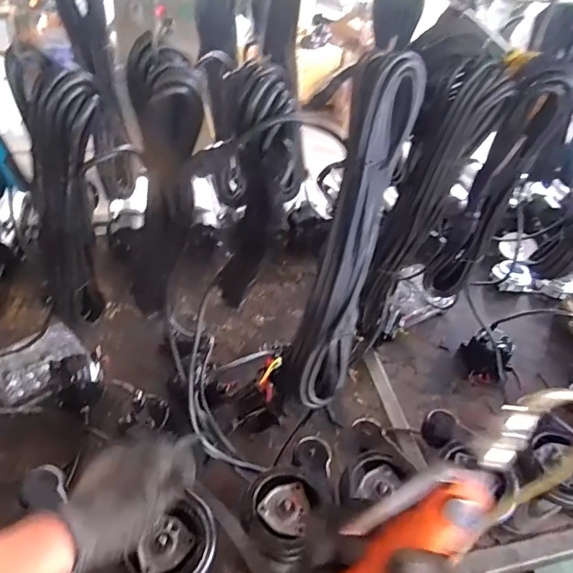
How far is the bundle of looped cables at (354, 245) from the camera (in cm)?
46.4
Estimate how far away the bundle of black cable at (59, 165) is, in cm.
49.6
